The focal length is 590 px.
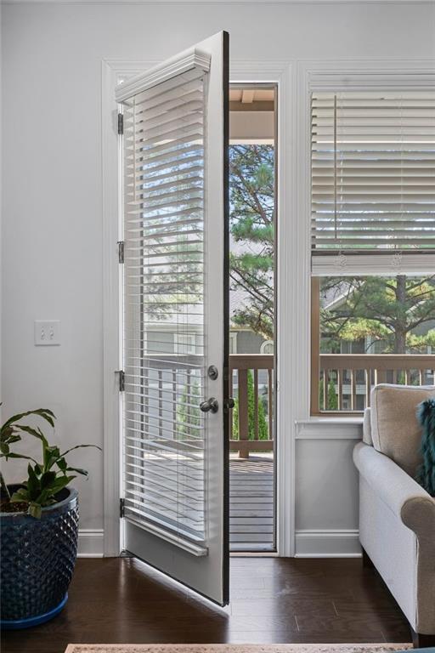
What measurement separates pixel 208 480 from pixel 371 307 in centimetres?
130

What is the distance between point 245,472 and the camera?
186 inches

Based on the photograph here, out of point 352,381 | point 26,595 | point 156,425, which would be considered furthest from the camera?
point 352,381

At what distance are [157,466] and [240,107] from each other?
9.51ft

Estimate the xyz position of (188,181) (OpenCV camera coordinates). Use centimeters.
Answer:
(-13, -65, 263)

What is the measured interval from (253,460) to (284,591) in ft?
7.59

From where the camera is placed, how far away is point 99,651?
86.6 inches

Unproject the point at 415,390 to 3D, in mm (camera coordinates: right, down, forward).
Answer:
(914, 295, 2713)

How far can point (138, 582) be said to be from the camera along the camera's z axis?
275 cm

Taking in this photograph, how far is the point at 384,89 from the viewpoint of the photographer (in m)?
2.97

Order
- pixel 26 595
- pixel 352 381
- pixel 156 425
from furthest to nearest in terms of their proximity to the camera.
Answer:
pixel 352 381 → pixel 156 425 → pixel 26 595

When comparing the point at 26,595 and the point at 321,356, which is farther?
the point at 321,356

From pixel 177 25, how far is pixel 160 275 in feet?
4.13

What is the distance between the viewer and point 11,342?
3.00 m

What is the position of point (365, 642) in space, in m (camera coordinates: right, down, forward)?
(0.57, 1.21, 2.26)

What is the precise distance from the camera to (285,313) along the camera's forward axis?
118 inches

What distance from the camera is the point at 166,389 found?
2.78 metres

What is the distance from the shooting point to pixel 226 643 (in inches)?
88.8

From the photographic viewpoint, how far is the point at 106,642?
2.27m

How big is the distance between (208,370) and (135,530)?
3.23 feet

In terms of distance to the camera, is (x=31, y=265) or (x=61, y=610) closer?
(x=61, y=610)

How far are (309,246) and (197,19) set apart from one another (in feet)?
4.12

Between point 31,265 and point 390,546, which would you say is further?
point 31,265
